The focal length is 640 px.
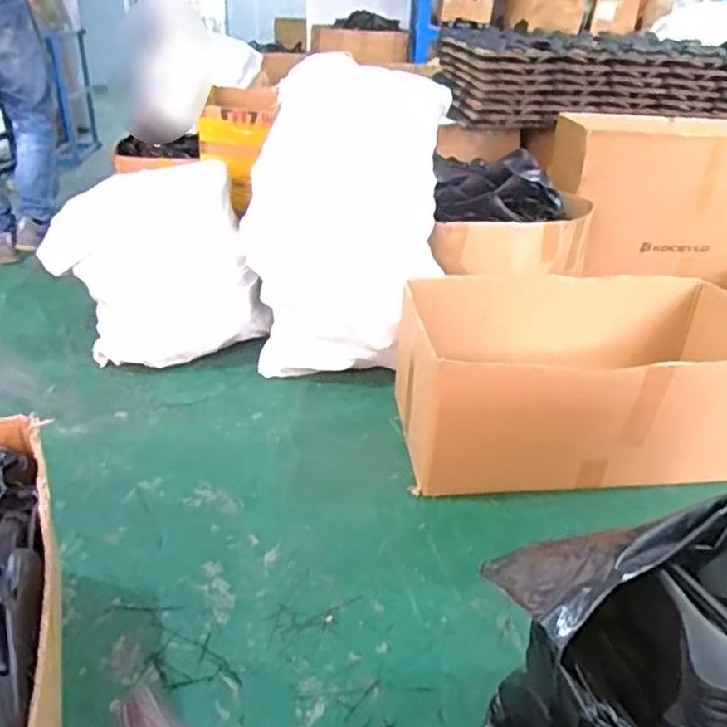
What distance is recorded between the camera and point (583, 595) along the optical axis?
0.662 metres

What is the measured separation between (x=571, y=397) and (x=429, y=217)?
2.319ft

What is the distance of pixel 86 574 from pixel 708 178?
6.529ft

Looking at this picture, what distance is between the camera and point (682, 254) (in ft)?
6.782

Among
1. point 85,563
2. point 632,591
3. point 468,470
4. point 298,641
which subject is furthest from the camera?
point 468,470

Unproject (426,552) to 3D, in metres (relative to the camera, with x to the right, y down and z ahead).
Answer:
(0.116, 0.348, 1.179)

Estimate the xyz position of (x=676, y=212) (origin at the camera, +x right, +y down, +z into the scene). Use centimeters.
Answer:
(99.1, -47.7, 199.8)

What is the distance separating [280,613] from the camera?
3.459ft

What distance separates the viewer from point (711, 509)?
2.590 feet

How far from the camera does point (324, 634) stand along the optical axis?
1024 mm

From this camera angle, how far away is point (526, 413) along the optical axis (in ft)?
4.108

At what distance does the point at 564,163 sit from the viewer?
204.3 centimetres

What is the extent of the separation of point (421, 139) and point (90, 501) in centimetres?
118.0

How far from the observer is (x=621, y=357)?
5.588 ft

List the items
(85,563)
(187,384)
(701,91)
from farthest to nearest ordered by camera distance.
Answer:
(701,91)
(187,384)
(85,563)

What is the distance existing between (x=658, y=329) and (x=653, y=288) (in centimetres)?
11.1

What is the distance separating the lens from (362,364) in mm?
1647

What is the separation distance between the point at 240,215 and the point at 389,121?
0.475 meters

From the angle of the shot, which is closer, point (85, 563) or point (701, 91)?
point (85, 563)

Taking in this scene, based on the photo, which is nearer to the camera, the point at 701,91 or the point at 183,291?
the point at 183,291

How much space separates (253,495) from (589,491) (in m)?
0.704

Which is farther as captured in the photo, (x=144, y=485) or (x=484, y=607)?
(x=144, y=485)

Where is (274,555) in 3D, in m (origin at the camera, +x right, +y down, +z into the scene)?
(-0.160, 0.346, 1.159)
